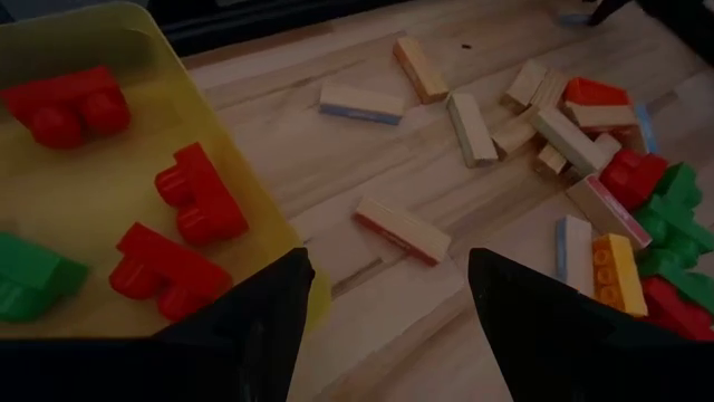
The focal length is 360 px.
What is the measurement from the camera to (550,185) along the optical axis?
34.7 centimetres

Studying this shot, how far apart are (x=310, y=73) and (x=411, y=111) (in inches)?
4.03

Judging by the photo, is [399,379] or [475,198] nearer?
[399,379]

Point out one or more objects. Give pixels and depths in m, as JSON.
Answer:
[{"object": "yellow tray", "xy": [135, 67], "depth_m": 0.284}]

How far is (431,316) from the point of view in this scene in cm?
26.6

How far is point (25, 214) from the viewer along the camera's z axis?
9.24 inches

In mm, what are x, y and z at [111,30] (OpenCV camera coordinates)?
(-177, -124, 255)

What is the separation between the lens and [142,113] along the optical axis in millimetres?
282

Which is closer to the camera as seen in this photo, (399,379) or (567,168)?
(399,379)

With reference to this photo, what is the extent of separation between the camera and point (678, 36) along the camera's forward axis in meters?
0.525

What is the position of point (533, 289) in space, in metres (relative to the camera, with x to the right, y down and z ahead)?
(0.037, 0.018, 0.076)

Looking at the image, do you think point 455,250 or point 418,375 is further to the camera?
point 455,250

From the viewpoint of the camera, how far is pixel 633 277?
27.9 cm

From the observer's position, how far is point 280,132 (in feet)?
1.008

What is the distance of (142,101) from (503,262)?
0.303 meters

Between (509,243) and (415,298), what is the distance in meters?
0.102

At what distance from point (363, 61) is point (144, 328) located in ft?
0.969

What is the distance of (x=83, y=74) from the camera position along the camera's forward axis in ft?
0.820
